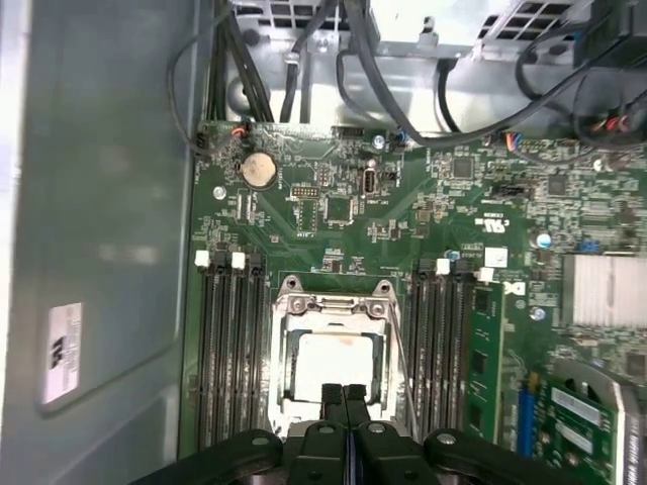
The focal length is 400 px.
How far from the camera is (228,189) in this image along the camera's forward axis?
0.242 m

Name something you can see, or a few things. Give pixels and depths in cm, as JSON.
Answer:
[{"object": "board", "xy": [344, 237], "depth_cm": 24.1}, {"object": "cpu", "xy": [329, 362], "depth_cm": 23.1}]

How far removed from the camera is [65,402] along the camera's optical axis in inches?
5.22

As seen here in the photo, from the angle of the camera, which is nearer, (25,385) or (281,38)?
(25,385)

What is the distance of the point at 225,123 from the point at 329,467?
0.675ft

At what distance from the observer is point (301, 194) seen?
0.794 feet

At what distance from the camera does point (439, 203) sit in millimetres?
242

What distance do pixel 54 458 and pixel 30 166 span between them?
0.094m

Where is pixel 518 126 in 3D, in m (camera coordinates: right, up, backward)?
(0.124, 0.076, -0.251)

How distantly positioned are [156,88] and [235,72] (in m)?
0.080

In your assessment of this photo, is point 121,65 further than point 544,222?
No

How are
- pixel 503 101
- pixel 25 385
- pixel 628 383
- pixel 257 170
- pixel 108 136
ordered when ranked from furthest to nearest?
pixel 503 101
pixel 257 170
pixel 628 383
pixel 108 136
pixel 25 385

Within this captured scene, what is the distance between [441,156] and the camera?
0.243m

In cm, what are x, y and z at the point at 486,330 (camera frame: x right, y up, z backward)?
(9.0, -4.5, -21.6)

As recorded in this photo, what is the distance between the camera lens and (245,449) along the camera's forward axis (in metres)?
0.102

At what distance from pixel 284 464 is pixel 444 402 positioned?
0.519 feet

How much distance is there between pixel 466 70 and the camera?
0.844 feet

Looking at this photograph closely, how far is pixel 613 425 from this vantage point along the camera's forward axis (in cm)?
17.0
